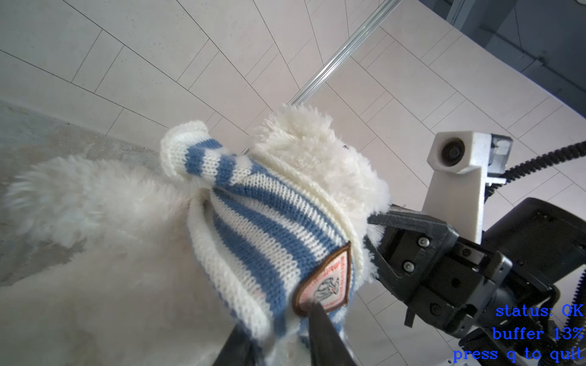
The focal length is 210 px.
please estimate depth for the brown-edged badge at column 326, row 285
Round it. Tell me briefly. 9 cm.
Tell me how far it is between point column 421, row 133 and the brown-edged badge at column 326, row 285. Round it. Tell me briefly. About 78 cm.
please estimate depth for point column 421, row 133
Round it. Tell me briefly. The depth is 68 cm.
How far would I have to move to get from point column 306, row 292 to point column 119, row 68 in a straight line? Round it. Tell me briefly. The distance is about 59 cm.
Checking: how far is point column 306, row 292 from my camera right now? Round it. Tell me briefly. Approximately 8 cm.
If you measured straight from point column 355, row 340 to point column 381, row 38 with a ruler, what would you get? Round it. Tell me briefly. approx 101 cm
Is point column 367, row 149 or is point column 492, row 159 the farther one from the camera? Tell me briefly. Point column 367, row 149 is the farther one.
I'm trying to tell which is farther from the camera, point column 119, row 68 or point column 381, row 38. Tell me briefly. Point column 381, row 38 lies farther out.
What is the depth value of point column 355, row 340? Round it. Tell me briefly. Depth: 71 cm.
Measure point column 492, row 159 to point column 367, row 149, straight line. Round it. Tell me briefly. ~62 cm
